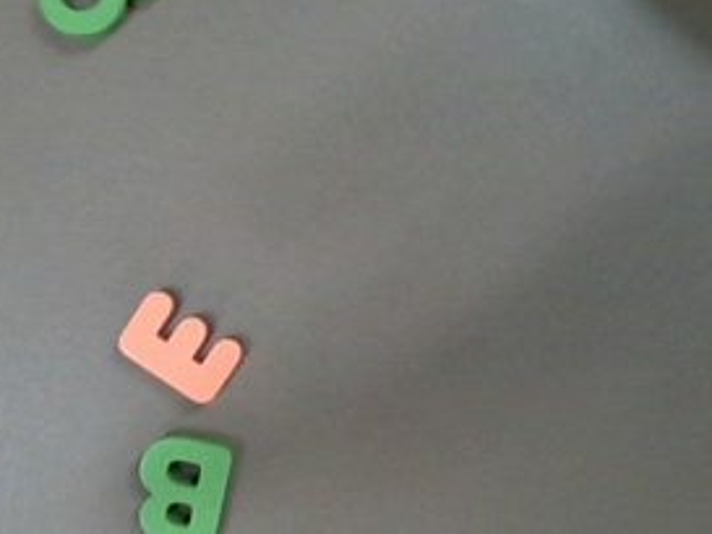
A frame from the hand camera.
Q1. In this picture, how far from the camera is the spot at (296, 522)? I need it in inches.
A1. 11.3 in

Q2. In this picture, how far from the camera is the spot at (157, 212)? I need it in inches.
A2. 11.3 in

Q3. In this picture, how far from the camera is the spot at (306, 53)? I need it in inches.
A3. 11.5 in

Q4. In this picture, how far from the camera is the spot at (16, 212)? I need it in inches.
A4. 11.2 in

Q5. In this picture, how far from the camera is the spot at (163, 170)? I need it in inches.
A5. 11.3 in

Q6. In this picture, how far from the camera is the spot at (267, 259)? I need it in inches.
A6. 11.4 in

